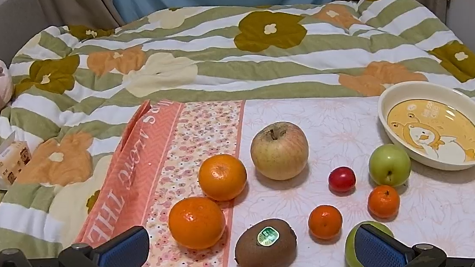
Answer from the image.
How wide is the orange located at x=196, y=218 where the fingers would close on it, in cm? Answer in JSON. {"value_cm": 6.1}
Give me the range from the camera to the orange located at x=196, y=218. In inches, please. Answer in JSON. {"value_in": 12.8}
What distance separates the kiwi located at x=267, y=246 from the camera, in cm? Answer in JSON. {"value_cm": 30.5}
